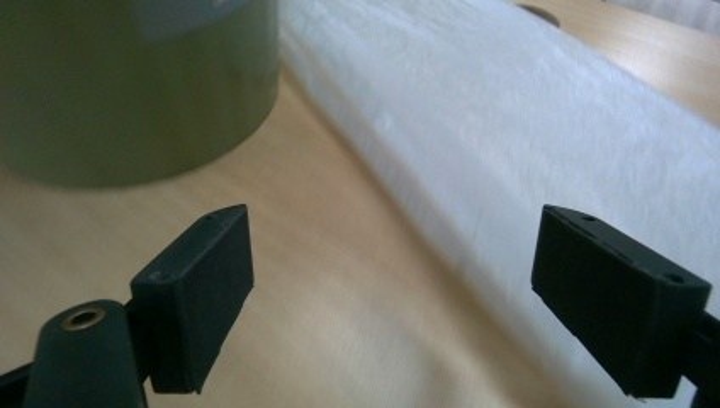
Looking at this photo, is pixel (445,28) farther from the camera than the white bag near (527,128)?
yes
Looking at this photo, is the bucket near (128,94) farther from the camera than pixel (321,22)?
no
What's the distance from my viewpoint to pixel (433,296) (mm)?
roughly 154 mm
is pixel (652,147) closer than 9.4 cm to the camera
no
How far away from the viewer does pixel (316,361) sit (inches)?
roughly 5.3 in
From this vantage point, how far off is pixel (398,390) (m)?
roughly 0.132 m
